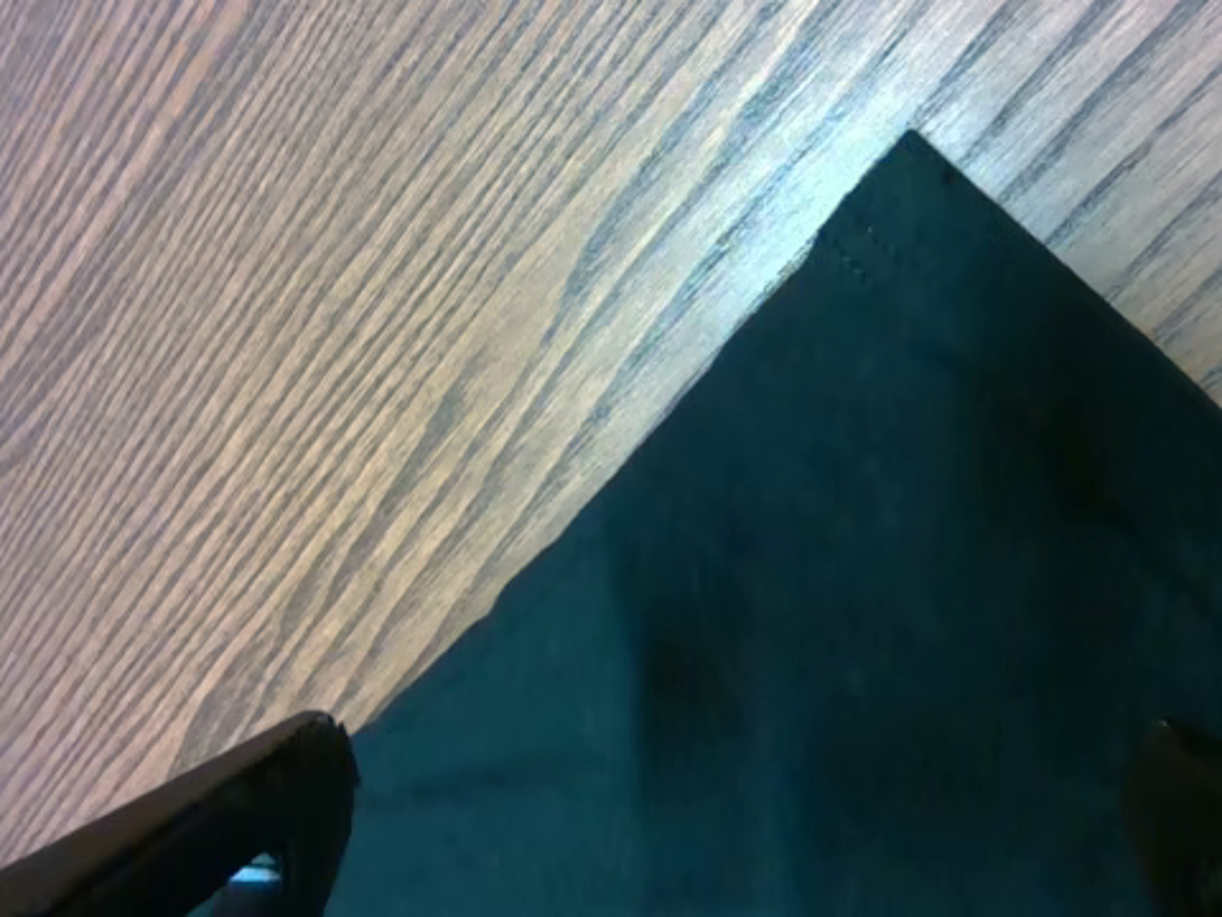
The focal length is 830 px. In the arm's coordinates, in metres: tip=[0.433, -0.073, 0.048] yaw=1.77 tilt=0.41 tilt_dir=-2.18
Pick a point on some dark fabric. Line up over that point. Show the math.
Dark fabric: at (943, 556)
Where the gripper would land: (826, 612)
Error right in the picture ≈ 0.020 m
Error up in the picture ≈ 0.012 m
Picture right, in the arm's axes = (cos(yaw), sin(yaw)) = (cos(1.77), sin(1.77)) = (-0.198, 0.980)
Picture up, in the arm's axes = (-sin(yaw), cos(yaw)) = (-0.980, -0.198)
Move = error right · picture right + error up · picture up = 0.020 · (-0.198, 0.980) + 0.012 · (-0.980, -0.198) = (-0.016, 0.017) m
New position = tip + move = (0.433, -0.073) + (-0.016, 0.017) = (0.417, -0.056) m
Distance to move = √((-0.016)² + 0.017²) = 0.023 m
Lined up before moving (within 0.02 m)? 0.023 ≥ 0.02, so no
